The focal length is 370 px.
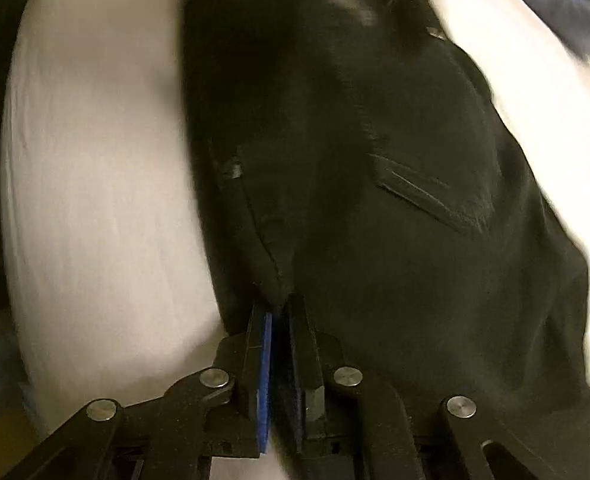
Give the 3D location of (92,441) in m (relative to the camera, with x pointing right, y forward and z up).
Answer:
(-0.041, 0.061, -0.042)

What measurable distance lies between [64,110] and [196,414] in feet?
0.40

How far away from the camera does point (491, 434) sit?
2.49 inches

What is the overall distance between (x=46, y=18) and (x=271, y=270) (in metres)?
0.15

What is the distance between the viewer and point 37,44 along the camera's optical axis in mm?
119

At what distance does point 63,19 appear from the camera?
0.13 m

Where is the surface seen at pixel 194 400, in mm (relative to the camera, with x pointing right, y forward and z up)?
(-23, 81, -38)

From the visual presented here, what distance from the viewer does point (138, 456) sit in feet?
0.23

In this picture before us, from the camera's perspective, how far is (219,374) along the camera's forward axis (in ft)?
0.30

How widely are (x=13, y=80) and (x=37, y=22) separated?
35mm

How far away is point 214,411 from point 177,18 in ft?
0.54

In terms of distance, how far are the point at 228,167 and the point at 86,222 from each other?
0.180 feet

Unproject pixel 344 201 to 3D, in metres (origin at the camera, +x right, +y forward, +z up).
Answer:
(0.018, 0.135, 0.014)

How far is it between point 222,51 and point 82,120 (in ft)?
0.22

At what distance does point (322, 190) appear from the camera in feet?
0.45

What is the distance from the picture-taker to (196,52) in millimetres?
144

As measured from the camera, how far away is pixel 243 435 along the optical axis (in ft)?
0.25

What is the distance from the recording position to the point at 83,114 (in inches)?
4.82
